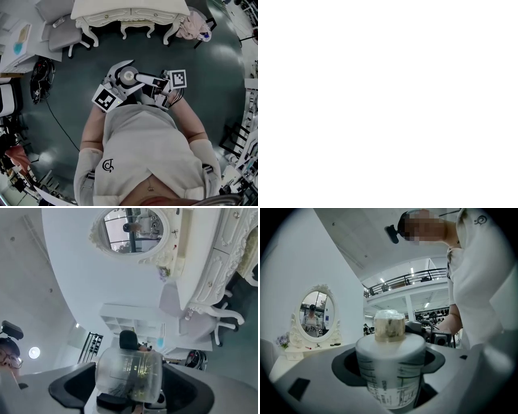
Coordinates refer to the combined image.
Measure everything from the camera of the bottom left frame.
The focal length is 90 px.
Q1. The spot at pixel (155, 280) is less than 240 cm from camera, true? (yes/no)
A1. yes

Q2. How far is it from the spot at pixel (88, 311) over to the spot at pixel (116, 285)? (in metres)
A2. 1.157 m

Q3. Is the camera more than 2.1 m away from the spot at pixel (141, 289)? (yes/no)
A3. no

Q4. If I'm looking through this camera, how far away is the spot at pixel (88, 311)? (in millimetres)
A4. 1972 mm

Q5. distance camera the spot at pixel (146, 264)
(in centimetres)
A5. 83.5 cm

